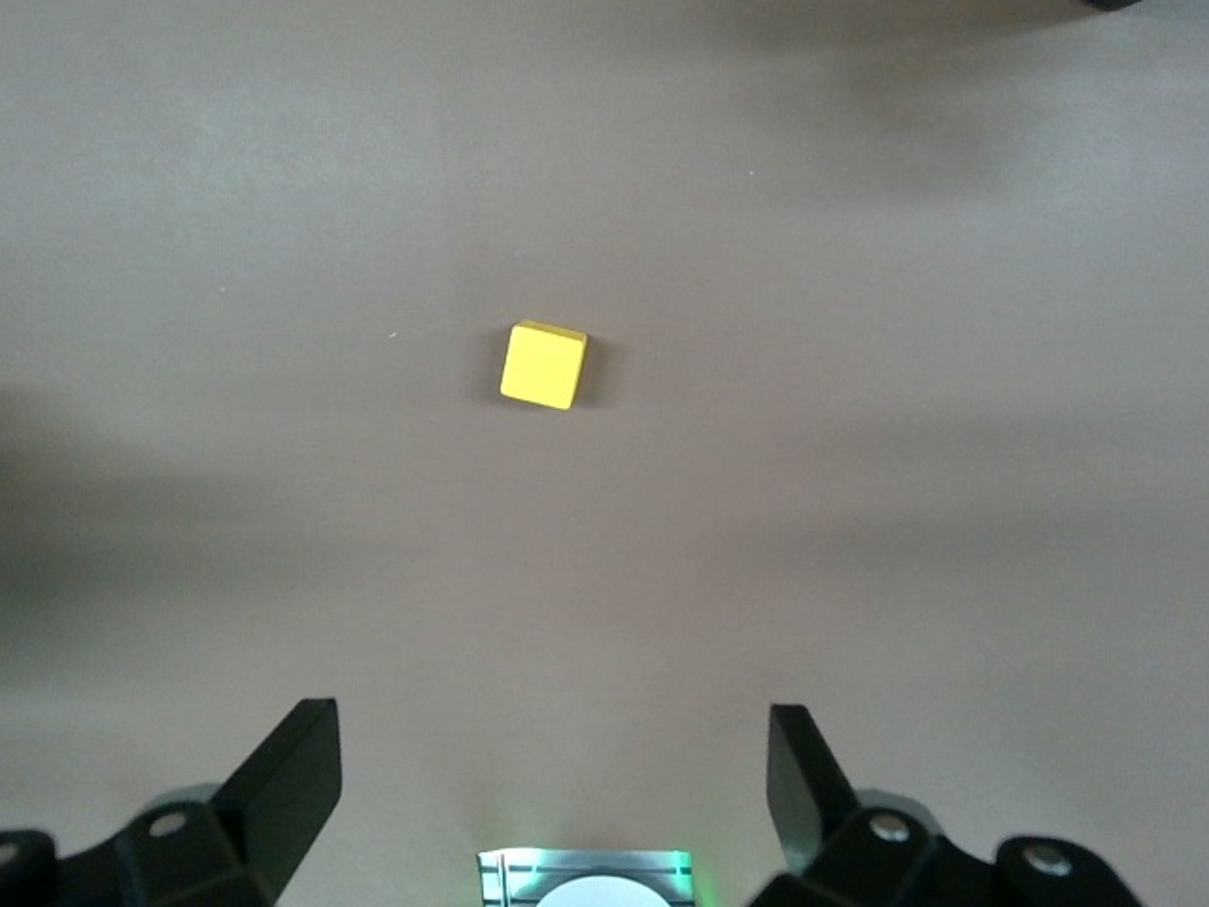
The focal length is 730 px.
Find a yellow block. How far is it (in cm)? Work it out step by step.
Pixel: (543, 363)
Edge pixels: (534, 403), (551, 326)
Size in the image = √((551 - 534)² + (403 - 326)²) = 79 px
Physical size ≈ 5.5 cm
Depth = focal length × physical size / size in the image = 730 × 5.5 / 79 = 50.8 cm
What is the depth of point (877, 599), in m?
0.60
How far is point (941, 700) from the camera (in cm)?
62.2
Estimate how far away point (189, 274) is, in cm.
54.2
